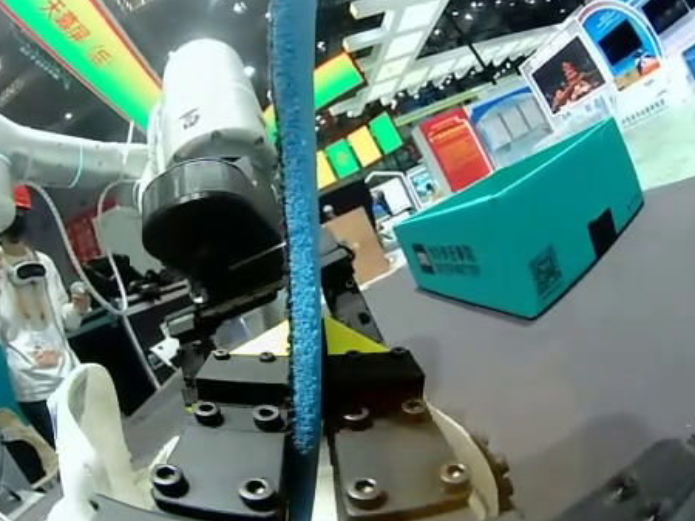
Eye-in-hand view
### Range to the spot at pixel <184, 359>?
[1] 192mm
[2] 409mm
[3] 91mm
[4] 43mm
[1] 192mm

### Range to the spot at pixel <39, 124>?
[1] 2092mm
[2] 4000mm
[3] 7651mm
[2] 4000mm

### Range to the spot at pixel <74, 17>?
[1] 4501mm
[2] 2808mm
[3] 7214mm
[2] 2808mm

